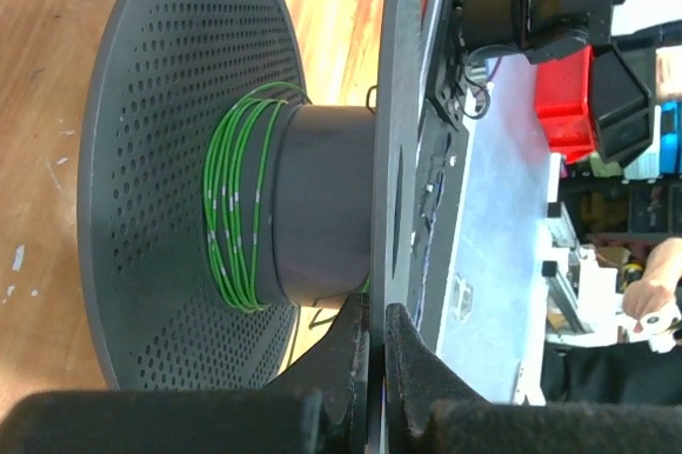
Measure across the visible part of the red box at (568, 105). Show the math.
Actual size ≈ 8.1 cm
Endpoints: (534, 107), (589, 104)
Apparent size = √((589 − 534)² + (107 − 104)²) = 55 px
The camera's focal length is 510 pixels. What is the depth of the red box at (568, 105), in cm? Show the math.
Distance = focal length × actual size ÷ apparent size = 510 × 8.1 ÷ 55 = 75.1 cm
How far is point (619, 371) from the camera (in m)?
1.066
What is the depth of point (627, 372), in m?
1.059
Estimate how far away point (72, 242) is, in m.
0.188
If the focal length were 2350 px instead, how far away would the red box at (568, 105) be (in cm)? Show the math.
Distance = focal length × actual size ÷ apparent size = 2350 × 8.1 ÷ 55 = 346.1 cm
